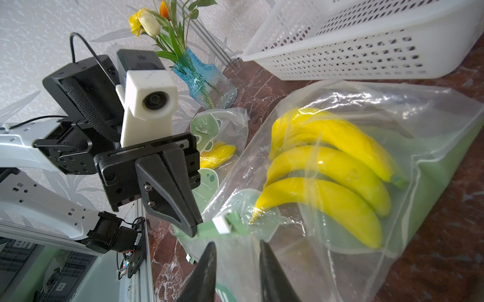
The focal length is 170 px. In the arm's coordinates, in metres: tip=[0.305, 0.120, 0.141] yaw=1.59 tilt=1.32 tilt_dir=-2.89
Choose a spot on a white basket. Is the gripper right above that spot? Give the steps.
White basket: at (323, 39)
Spot straight below the gripper: (330, 283)
Gap right in the image ≈ 0.104 m, ignoring height (the point only appears left of the landing spot because of the viewpoint)
Gap up in the image ≈ 0.192 m
Image right, in the arm's axes = (cos(yaw), sin(yaw)) = (cos(1.59), sin(1.59)) = (-0.019, 1.000)
Image up, in the arm's axes = (-sin(yaw), cos(yaw)) = (-1.000, -0.019)
Move = gap right · image right + gap up · image up = 0.104 · (-0.019, 1.000) + 0.192 · (-1.000, -0.019) = (-0.194, 0.100) m
New position = tip + move = (0.305, 0.120) + (-0.194, 0.100) = (0.111, 0.220) m
Length of the move = √((-0.194)² + 0.100²) = 0.218 m
Lined up (within 0.02 m)? 0.218 ≥ 0.02, so no
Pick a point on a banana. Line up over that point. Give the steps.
Banana: at (321, 194)
Spot straight below the gripper: (330, 283)
Gap right in the image ≈ 0.029 m, ignoring height (the point only appears left of the landing spot because of the viewpoint)
Gap up in the image ≈ 0.066 m
Image right, in the arm's axes = (cos(yaw), sin(yaw)) = (cos(1.59), sin(1.59)) = (-0.019, 1.000)
Image up, in the arm's axes = (-sin(yaw), cos(yaw)) = (-1.000, -0.019)
Move = gap right · image right + gap up · image up = 0.029 · (-0.019, 1.000) + 0.066 · (-1.000, -0.019) = (-0.067, 0.028) m
New position = tip + move = (0.305, 0.120) + (-0.067, 0.028) = (0.238, 0.148) m
Length of the move = √((-0.067)² + 0.028²) = 0.073 m
Already lined up (within 0.02 m)? 0.073 ≥ 0.02, so no
